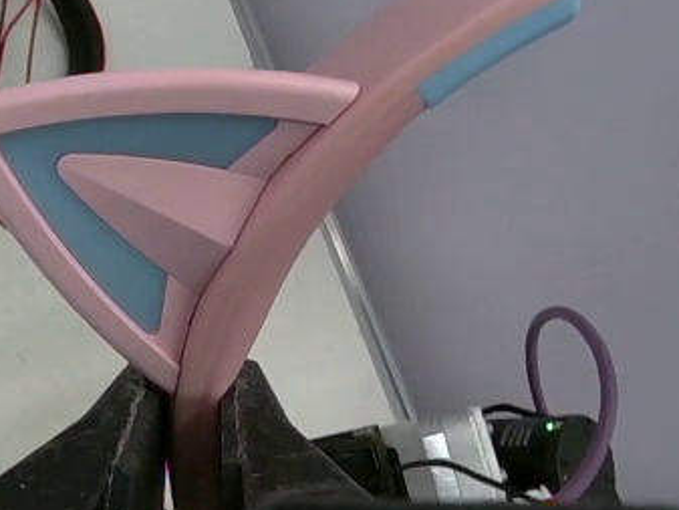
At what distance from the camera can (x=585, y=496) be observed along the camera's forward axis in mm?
396

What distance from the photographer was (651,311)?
28.21 inches

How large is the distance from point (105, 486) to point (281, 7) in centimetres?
85.5

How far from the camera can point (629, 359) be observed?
2.417 ft

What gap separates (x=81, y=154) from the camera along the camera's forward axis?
0.104 m

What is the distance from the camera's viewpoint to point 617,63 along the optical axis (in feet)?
2.259

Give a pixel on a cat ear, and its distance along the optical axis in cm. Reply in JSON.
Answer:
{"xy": [125, 190], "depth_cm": 10.7}

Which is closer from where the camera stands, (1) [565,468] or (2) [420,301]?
(1) [565,468]

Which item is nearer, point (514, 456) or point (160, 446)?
point (160, 446)

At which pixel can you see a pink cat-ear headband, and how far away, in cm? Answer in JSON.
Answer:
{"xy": [262, 190], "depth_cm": 11.1}

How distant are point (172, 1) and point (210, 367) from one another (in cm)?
72.6

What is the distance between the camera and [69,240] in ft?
0.355

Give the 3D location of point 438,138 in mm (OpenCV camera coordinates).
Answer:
(94, -114, 804)

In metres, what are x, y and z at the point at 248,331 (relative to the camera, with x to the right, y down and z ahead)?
(-0.014, 0.012, 0.121)

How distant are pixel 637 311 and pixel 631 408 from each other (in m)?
0.091

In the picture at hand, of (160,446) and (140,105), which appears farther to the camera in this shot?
(160,446)

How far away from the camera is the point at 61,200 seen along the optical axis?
106 mm

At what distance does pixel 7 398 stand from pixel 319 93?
1.680 feet

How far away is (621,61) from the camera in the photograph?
68.6 cm
